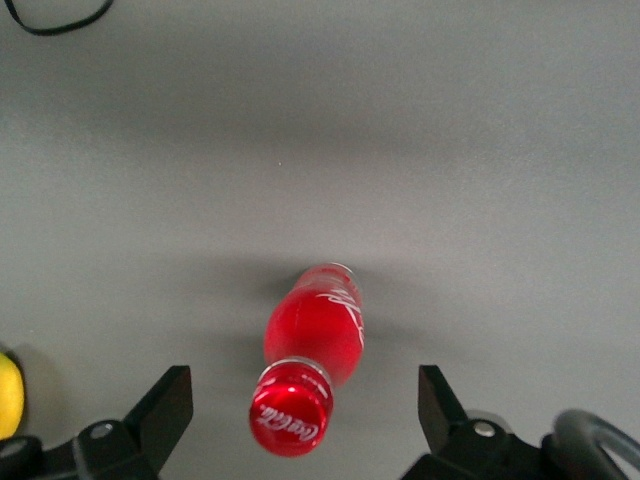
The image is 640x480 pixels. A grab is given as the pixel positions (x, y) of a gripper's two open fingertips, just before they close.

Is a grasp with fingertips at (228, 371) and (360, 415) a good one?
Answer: Yes

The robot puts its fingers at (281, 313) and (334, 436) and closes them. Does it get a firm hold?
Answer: Yes

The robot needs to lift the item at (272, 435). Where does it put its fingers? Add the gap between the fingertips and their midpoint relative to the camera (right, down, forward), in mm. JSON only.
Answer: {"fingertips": [[239, 358], [361, 396]], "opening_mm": 48, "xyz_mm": [-9, 52, 145]}

